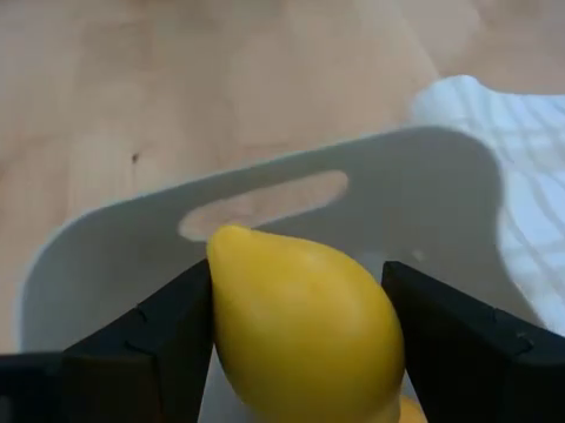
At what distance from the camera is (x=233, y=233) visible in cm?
9.6

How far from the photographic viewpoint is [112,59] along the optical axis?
22.2 cm

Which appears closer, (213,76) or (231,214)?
(231,214)

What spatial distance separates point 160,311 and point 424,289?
2.27 inches

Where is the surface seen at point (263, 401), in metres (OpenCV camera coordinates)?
(-0.004, 0.041, 0.081)

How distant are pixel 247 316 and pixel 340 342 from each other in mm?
20

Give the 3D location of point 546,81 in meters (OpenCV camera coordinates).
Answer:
(0.162, -0.080, 0.236)

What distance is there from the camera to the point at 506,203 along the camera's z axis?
16.5 centimetres

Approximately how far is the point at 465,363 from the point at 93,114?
20.4 cm

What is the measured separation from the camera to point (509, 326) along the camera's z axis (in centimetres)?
6.9

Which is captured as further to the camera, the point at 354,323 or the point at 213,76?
the point at 213,76

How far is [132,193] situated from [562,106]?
0.233m

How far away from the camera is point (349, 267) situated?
87 millimetres

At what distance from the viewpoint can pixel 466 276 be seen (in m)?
0.156

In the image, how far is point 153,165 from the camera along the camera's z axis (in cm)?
18.9

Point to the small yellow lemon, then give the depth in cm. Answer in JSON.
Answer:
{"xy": [304, 329], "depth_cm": 7.6}

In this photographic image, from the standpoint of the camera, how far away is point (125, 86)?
212mm

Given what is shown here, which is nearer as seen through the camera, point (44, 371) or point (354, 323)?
point (44, 371)
